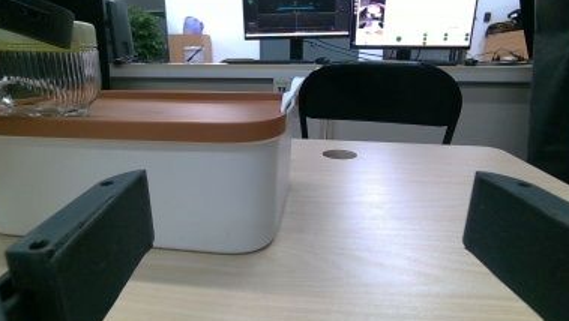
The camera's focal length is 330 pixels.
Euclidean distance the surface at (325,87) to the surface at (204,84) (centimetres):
85.9
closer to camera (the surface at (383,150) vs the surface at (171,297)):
surface at (171,297)
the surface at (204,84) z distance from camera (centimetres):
158.8
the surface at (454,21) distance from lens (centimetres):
159.9
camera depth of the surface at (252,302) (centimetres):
19.2
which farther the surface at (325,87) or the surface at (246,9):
surface at (246,9)
